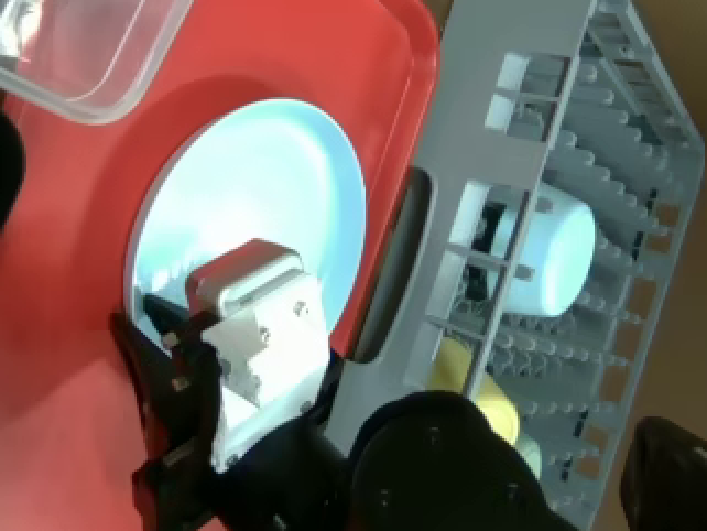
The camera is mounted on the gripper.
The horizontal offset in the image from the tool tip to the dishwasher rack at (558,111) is 0.18 m to the right.
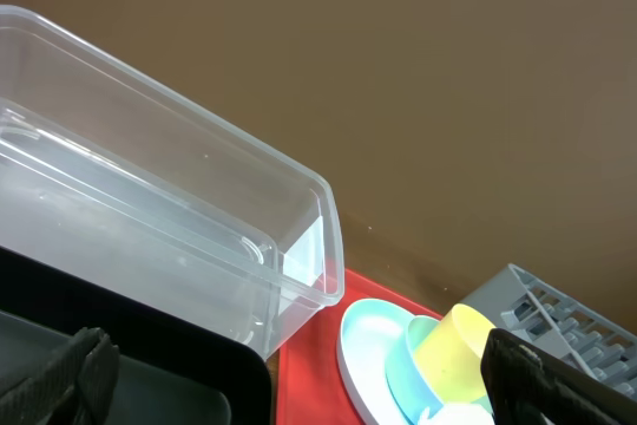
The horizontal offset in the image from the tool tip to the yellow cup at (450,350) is 0.13 m to the right.
